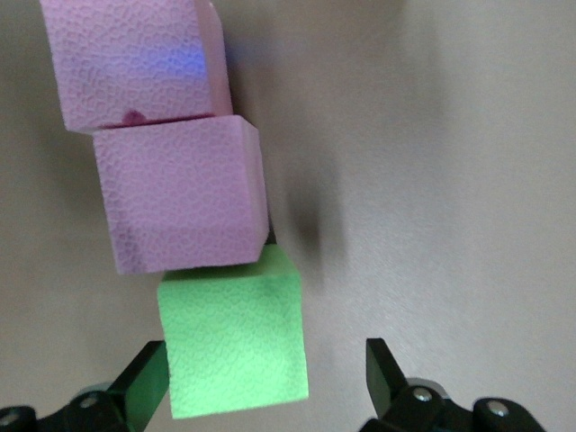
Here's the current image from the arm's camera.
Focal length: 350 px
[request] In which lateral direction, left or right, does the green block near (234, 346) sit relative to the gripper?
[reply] It's left for the green block near (234, 346).
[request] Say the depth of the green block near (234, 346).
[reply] Looks like 14.7 centimetres.
